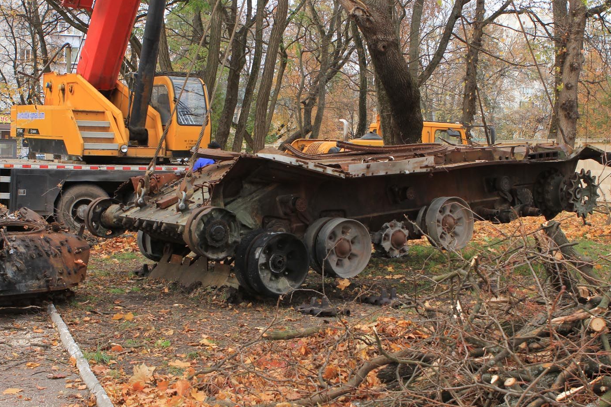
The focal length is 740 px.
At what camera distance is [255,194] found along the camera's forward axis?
8263 mm

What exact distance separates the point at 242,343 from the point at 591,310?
2.93 m

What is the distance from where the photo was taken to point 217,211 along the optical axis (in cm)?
770

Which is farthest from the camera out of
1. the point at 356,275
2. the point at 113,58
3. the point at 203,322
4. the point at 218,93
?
the point at 218,93

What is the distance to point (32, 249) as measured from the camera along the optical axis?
7.44 m

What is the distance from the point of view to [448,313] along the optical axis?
464cm

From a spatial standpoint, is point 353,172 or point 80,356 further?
point 353,172

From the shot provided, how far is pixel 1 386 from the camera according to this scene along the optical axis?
5219mm

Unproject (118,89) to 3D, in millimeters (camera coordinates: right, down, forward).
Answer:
(-3483, -2123, 13760)

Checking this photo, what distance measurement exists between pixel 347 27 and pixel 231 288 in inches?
635

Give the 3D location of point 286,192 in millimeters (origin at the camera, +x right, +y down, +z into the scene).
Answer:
(-220, -128, 8435)

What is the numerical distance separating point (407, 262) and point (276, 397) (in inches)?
246

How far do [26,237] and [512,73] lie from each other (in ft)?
140

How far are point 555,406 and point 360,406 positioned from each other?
1109mm

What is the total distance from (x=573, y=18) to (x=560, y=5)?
95.4 inches

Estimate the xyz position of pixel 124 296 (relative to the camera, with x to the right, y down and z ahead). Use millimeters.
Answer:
(-2079, 1074, 8544)

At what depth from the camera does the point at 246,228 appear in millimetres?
8108

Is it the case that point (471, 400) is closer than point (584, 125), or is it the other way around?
point (471, 400)

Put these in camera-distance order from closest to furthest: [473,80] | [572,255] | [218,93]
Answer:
[572,255], [473,80], [218,93]

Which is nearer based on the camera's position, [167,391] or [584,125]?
[167,391]

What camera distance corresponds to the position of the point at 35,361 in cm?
583

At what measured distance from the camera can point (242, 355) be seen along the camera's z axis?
5.24 metres

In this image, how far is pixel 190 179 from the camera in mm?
8887
